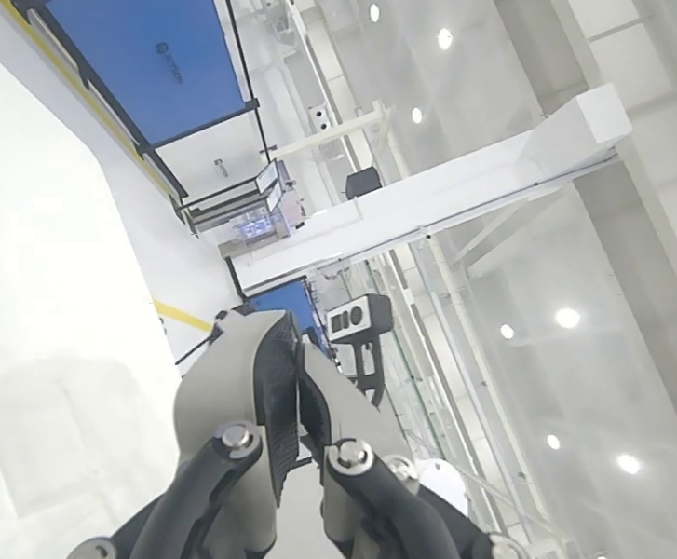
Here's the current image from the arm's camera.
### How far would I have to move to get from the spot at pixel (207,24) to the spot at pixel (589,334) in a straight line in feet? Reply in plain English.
I'd say 11.4 ft.

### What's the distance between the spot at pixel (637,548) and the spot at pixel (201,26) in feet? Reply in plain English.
Around 16.3 ft, point to point.

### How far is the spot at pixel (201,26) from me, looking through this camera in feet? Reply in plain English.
8.8 ft, roughly.

